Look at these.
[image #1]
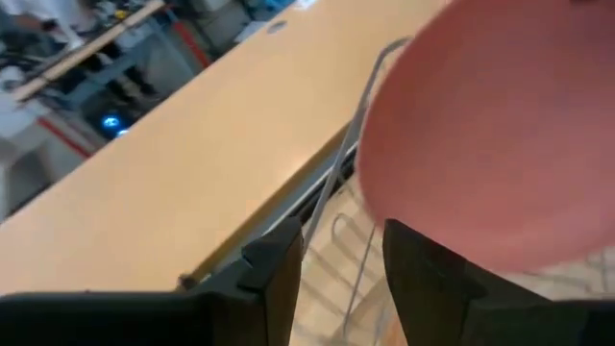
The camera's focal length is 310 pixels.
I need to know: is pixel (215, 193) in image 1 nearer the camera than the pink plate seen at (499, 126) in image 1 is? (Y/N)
N.
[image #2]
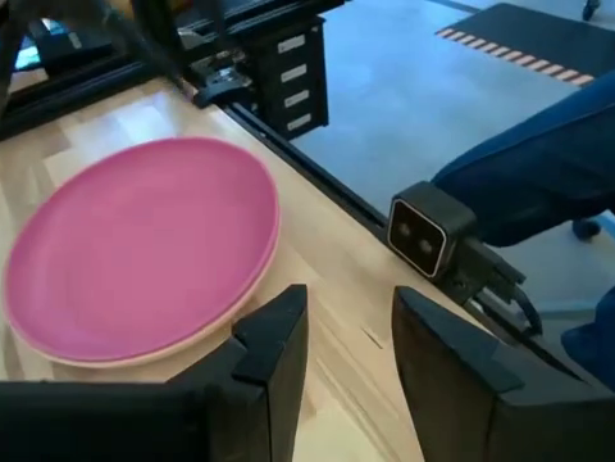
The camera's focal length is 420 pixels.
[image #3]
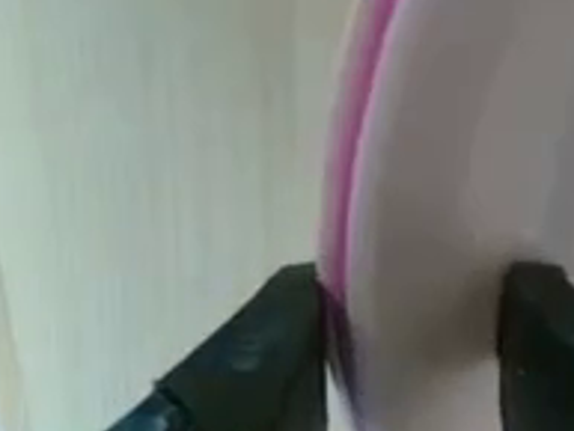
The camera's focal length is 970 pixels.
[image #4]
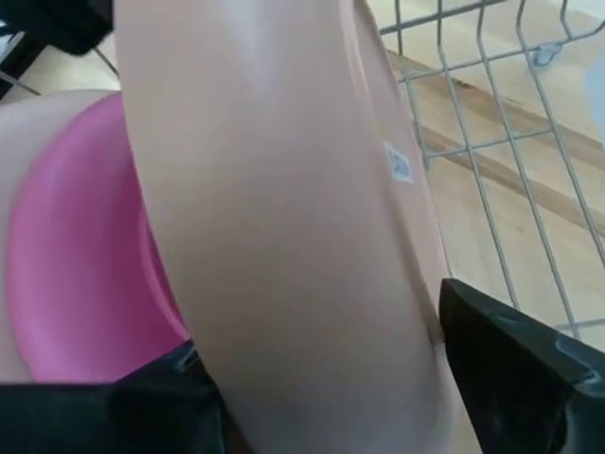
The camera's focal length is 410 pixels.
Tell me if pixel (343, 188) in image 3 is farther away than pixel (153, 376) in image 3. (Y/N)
N.
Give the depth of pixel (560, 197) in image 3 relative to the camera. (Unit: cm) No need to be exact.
11 centimeters.
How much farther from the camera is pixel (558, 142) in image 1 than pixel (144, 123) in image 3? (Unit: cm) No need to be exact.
6 centimeters.
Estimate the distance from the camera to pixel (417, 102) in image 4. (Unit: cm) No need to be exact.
29 centimeters.
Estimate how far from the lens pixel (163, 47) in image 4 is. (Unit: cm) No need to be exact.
7 centimeters.
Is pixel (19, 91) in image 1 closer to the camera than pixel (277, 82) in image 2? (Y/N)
N.
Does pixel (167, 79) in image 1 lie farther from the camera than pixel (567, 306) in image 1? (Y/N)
Y.
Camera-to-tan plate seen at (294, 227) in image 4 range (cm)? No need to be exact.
7 centimeters.
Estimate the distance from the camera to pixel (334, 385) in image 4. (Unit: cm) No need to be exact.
7 centimeters.
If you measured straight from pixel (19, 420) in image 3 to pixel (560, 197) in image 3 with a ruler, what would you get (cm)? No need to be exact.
10 centimeters.
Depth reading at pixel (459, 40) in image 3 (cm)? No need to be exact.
10 centimeters.
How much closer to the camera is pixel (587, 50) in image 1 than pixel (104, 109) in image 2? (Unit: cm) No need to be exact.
35 centimeters.
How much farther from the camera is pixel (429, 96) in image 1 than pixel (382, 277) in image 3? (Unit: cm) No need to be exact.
6 centimeters.
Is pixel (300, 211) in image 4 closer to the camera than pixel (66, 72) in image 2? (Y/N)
Y.
